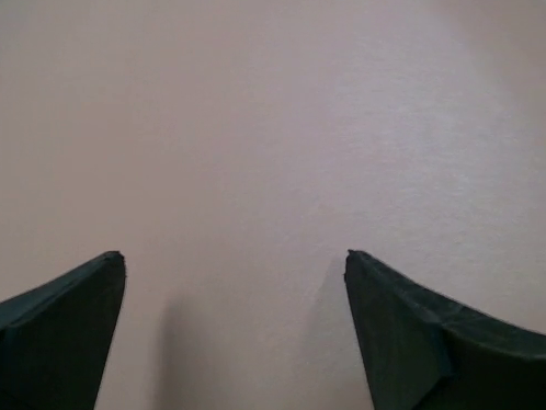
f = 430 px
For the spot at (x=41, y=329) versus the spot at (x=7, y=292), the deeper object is the spot at (x=7, y=292).
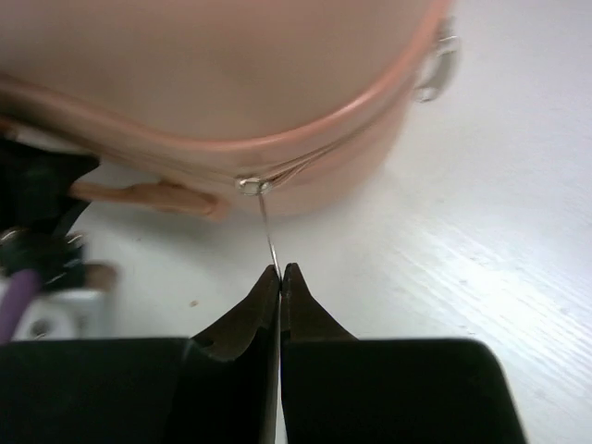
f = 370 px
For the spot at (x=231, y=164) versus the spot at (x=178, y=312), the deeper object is the spot at (x=178, y=312).
